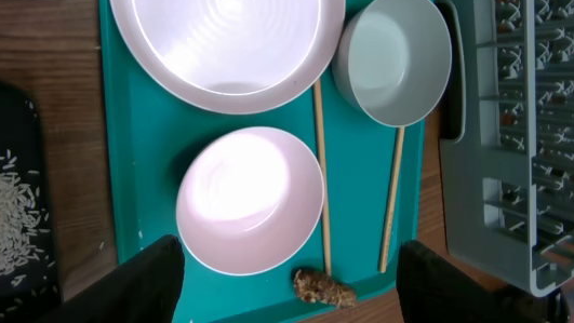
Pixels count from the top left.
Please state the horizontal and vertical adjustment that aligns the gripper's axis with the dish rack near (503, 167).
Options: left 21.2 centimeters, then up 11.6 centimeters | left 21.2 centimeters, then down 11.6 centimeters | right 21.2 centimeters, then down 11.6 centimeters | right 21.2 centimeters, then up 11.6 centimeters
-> right 21.2 centimeters, then down 11.6 centimeters
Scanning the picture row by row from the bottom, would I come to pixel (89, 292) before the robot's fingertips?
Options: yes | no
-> yes
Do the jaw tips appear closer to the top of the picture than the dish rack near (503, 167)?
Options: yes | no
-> no
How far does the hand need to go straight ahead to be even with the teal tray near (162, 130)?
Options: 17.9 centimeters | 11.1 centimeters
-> 17.9 centimeters
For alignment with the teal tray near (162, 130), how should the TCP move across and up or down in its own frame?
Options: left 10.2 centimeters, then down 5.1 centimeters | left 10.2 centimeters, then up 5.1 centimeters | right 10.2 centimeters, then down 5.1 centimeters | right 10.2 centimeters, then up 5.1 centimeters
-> left 10.2 centimeters, then down 5.1 centimeters
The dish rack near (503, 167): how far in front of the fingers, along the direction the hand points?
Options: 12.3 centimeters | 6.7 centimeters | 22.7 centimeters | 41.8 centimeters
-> 22.7 centimeters
